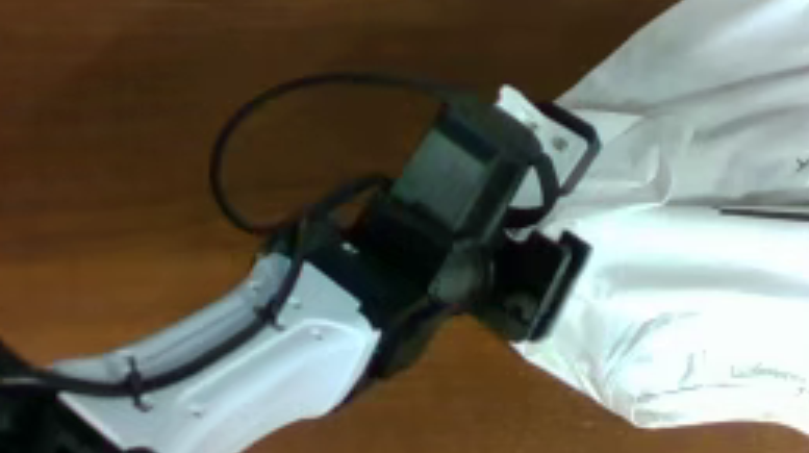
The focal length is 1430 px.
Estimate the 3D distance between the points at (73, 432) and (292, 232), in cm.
19.2
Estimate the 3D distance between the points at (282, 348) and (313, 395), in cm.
4.5
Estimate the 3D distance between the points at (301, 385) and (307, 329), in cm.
2.3
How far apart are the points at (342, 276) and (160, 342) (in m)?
0.119
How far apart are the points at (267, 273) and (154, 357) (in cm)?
9.5
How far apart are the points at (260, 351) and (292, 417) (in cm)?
5.7
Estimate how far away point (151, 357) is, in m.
0.532
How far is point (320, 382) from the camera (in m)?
0.609
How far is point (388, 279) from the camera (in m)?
0.659
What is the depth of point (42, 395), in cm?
48.0
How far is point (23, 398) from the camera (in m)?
0.475
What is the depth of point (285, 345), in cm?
58.0
